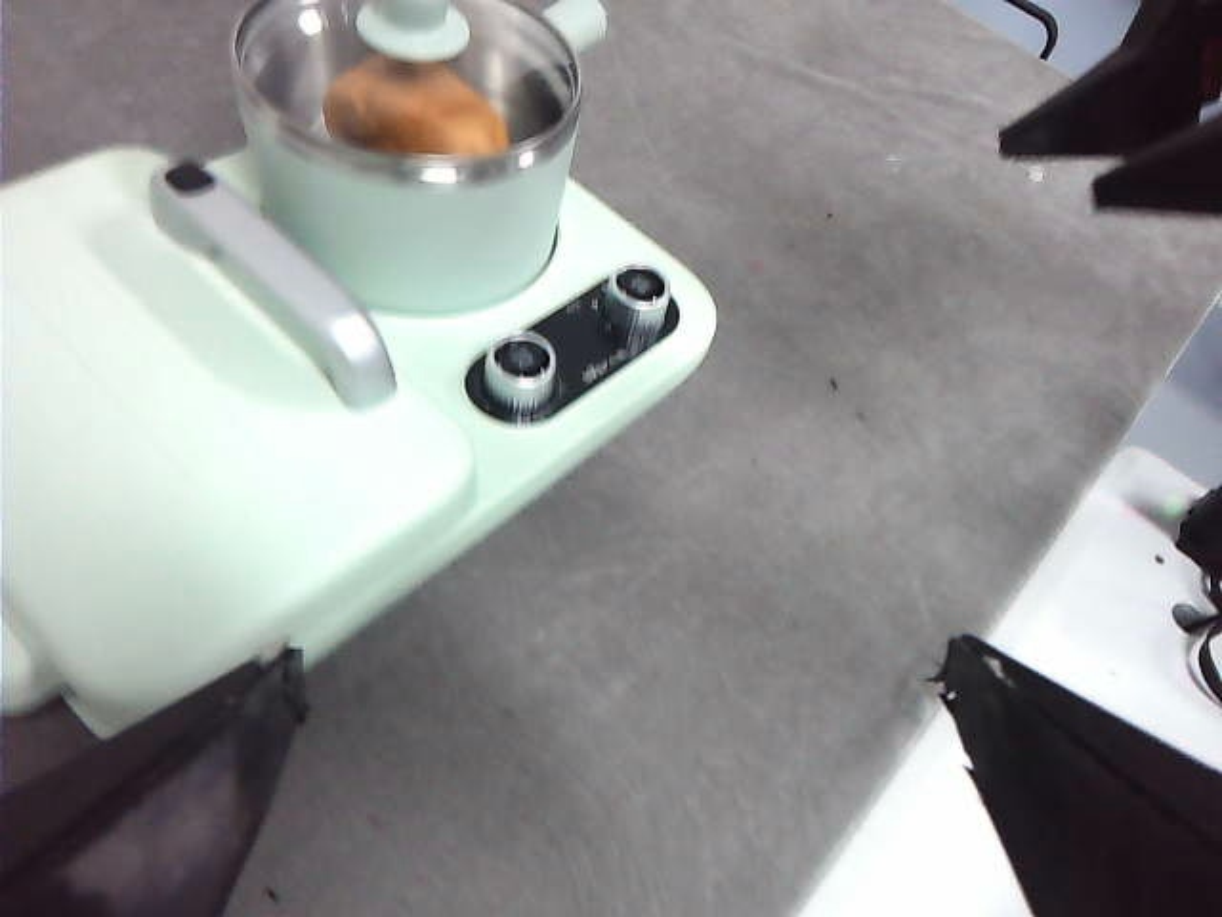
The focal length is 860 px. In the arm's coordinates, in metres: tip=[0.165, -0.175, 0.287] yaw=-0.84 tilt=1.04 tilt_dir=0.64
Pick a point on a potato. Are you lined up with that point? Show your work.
Potato: pixel (411, 109)
Where the gripper would land if it went straight down: below the picture
Gap right in the picture ≈ -0.083 m
Gap up in the picture ≈ 0.318 m
Picture right, in the arm's axes = (cos(yaw), sin(yaw)) = (cos(-0.84), sin(-0.84)) = (0.667, -0.745)
Picture up, in the arm's axes = (-sin(yaw), cos(yaw)) = (0.745, 0.667)
Move = gap right * picture right + gap up * picture up = -0.083 * (0.667, -0.745) + 0.318 * (0.745, 0.667) = (0.182, 0.274) m
Target = tip + move = (0.165, -0.175) + (0.182, 0.274) = (0.347, 0.099) m
Length of the move = sqrt(0.182^2 + 0.274^2) = 0.329 m
Lined up (within 0.02 m)? 0.329 >= 0.02, so no
